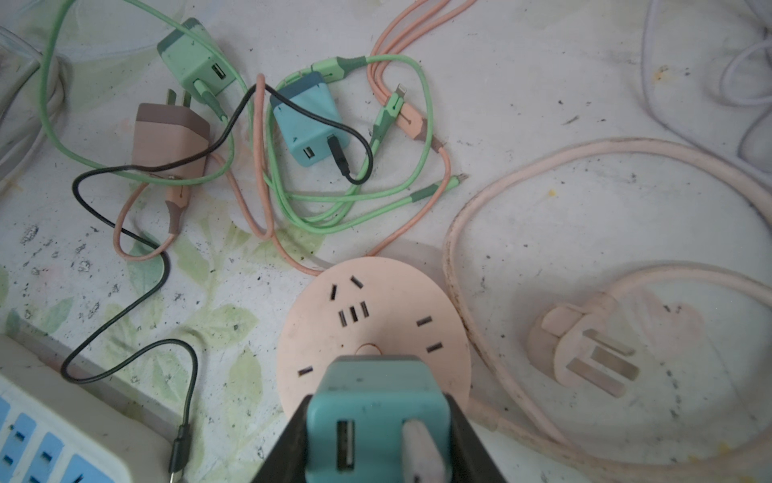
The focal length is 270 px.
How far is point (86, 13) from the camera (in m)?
0.280
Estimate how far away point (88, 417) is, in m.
0.164
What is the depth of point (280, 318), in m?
0.179
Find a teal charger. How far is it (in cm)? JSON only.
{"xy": [379, 391], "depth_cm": 7.7}
